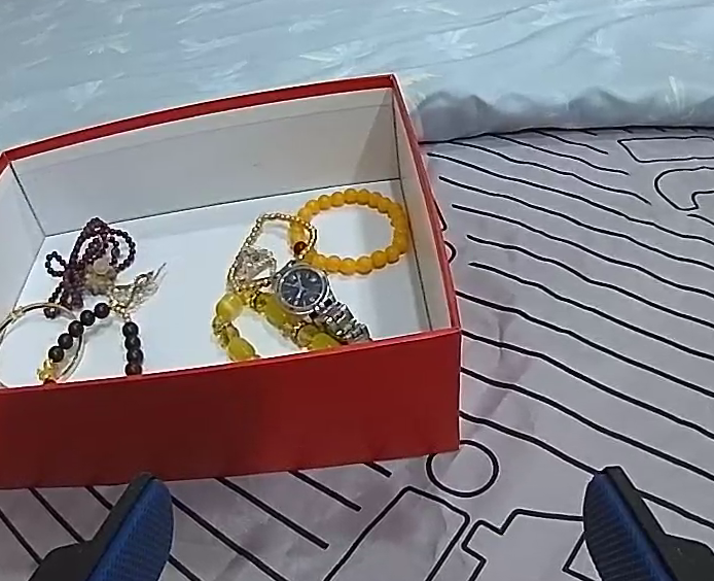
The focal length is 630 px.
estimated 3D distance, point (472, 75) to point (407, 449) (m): 0.244
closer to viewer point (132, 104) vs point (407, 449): point (407, 449)
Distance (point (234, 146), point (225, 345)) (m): 0.119
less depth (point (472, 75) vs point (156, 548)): point (156, 548)
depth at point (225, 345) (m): 0.279
